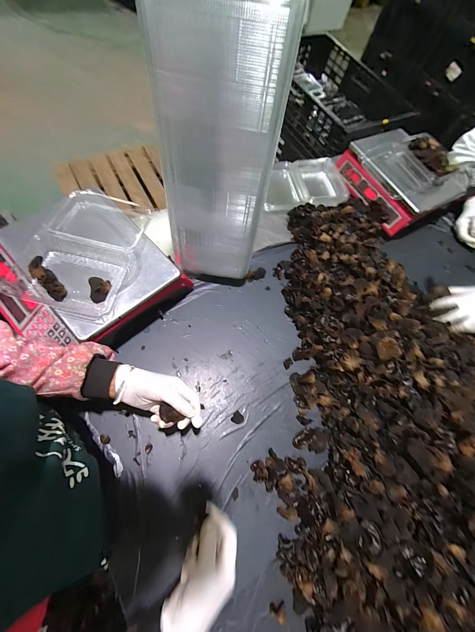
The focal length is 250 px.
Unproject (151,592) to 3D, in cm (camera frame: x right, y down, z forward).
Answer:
(-13.5, 43.2, 38.0)

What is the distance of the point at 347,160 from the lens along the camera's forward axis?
757 mm

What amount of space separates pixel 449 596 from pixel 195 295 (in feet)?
2.167

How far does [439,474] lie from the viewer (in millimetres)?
401

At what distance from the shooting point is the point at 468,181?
2.539 feet

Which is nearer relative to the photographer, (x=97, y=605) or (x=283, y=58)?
(x=283, y=58)

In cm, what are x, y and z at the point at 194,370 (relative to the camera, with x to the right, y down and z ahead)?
(-9.3, 11.9, 53.7)

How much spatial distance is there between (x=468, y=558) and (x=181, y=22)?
0.782 metres

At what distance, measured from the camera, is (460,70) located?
1274 mm

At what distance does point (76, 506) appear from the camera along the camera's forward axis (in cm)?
27.0

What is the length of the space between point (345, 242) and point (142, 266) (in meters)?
0.479

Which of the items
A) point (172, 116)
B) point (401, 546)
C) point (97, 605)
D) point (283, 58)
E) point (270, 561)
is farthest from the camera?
point (97, 605)

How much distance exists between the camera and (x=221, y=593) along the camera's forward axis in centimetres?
29.9

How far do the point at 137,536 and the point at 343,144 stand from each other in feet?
3.759

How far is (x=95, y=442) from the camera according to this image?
18.06 inches

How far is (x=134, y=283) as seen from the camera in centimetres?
49.0

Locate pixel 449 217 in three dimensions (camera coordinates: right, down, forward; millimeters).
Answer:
(676, -314, 814)

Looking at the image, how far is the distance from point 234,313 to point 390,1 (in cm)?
192.1

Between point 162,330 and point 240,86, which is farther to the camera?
point 162,330

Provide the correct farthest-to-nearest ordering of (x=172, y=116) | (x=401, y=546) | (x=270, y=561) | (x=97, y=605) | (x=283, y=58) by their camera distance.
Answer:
1. (x=97, y=605)
2. (x=270, y=561)
3. (x=401, y=546)
4. (x=172, y=116)
5. (x=283, y=58)

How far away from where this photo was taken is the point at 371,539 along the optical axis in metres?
0.390

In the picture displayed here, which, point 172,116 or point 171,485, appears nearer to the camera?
point 172,116

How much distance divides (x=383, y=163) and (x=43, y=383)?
3.168 feet
